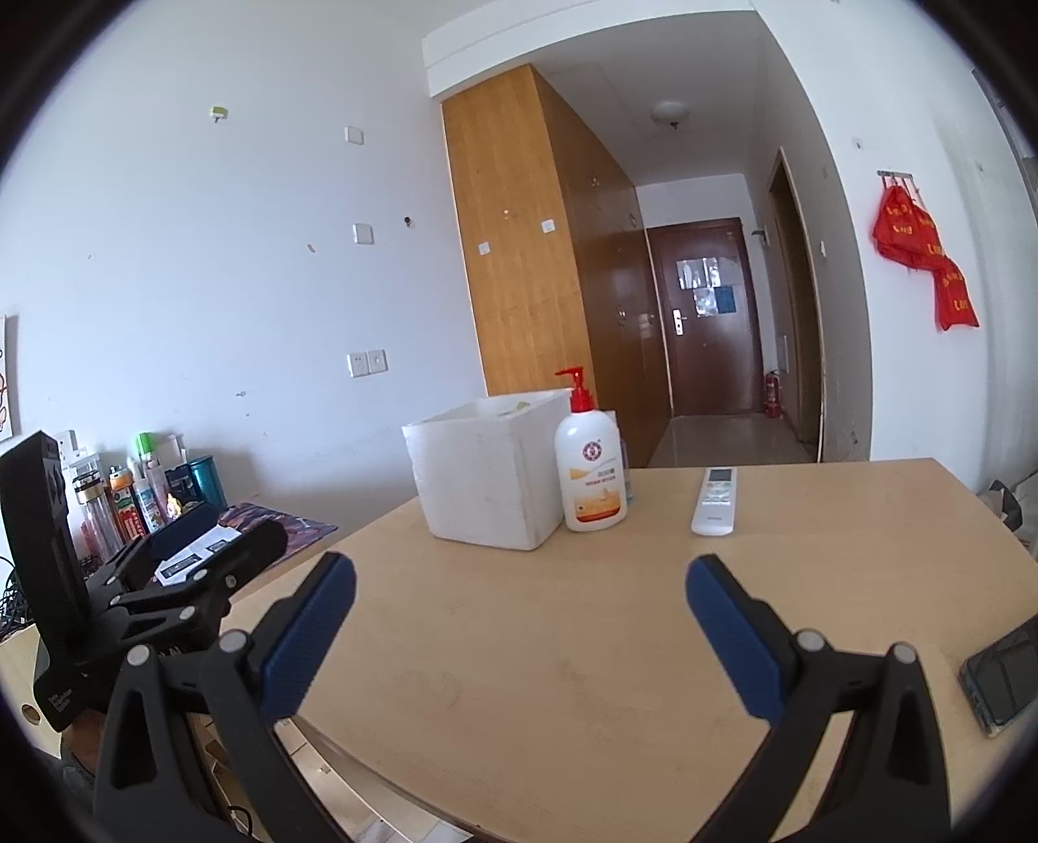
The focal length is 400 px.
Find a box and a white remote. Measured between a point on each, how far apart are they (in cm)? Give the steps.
Box: at (484, 458), depth ≈ 44.3 cm
White remote: at (715, 510), depth ≈ 42.1 cm
Gap across the image ≈ 27.4 cm
Depth gap = 44.3 − 42.1 = 2.2 cm
Distance = √(gap across the image² + depth gap²) = √(27.4² + 2.2²) = 27.5 cm
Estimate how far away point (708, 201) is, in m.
3.20
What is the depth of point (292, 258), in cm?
107.5
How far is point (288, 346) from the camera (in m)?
1.09
